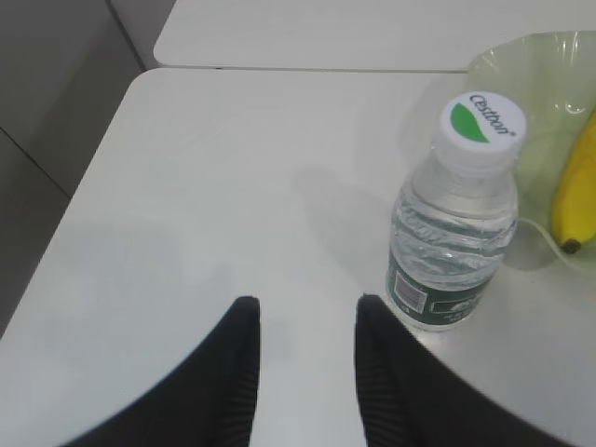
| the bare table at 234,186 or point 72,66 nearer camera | bare table at 234,186 |
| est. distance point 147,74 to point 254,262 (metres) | 0.27 |
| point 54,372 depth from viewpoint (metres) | 0.32 |
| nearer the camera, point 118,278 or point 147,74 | point 118,278 |
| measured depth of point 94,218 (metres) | 0.39 |
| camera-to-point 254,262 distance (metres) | 0.35 |
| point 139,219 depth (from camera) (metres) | 0.39 |
